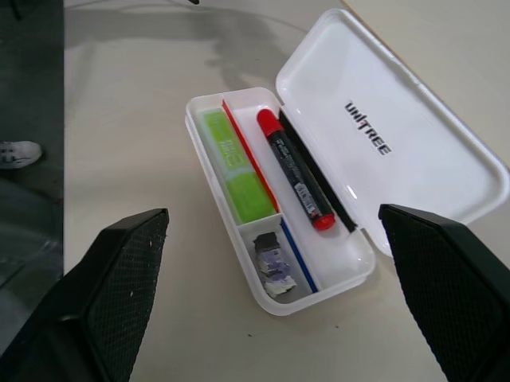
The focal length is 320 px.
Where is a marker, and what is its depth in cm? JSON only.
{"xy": [314, 203], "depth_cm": 24.5}
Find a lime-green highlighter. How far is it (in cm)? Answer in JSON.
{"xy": [250, 202], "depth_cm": 24.2}
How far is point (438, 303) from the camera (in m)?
0.071
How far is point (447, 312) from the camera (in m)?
0.068
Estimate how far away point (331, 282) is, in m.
0.219
